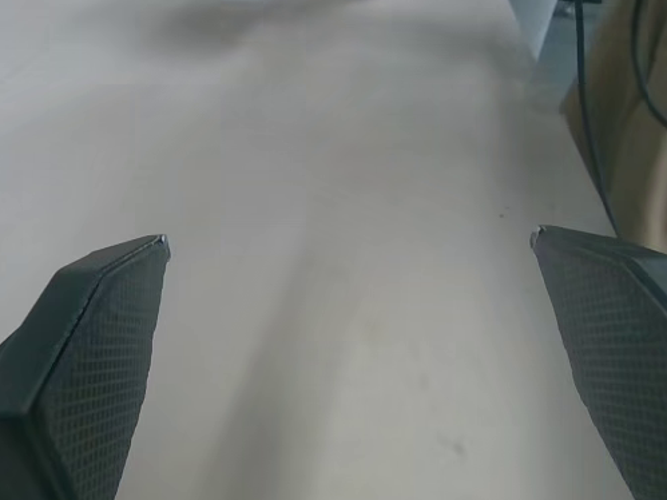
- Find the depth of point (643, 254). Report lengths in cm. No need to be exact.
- 8 centimeters
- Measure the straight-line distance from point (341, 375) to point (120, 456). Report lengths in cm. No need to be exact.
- 13 centimeters
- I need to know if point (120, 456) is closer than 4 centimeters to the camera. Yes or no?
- no
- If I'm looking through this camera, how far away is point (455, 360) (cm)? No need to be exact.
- 20 centimeters
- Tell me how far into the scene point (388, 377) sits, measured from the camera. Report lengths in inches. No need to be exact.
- 8 inches
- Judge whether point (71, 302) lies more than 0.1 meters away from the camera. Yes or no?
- no
